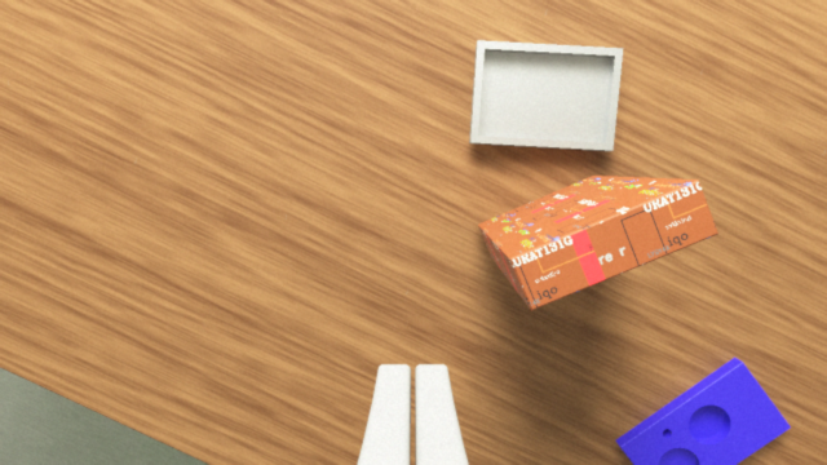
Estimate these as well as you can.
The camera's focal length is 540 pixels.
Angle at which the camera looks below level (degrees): 83°
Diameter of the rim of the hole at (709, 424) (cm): 3.0 cm
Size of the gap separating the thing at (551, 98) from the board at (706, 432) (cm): 17.7 cm
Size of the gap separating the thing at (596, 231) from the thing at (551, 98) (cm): 1.7 cm
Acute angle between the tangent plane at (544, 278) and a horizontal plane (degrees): 0°
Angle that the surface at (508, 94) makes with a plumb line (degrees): 90°
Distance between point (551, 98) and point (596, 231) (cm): 16.1 cm
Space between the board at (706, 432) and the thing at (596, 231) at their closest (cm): 14.4 cm
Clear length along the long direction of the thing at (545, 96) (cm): 8.6 cm
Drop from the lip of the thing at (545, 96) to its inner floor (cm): 0.8 cm
